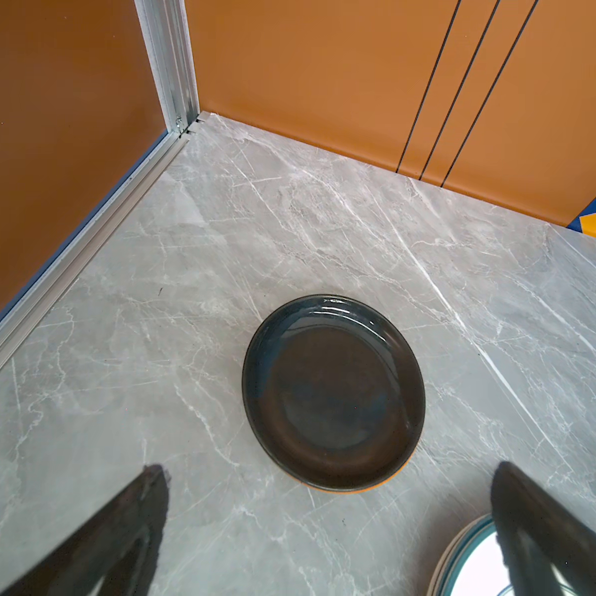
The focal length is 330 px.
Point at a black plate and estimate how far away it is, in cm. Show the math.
Pixel: (335, 396)
Endpoints: (333, 295), (333, 490)
Apparent size = 490 − 295 = 195 px
True size ≈ 14.7 cm
Distance = focal length × true size ÷ apparent size = 330 × 14.7 ÷ 195 = 24.9 cm
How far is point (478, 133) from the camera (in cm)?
44.9
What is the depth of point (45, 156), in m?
0.319
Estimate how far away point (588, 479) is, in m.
0.303
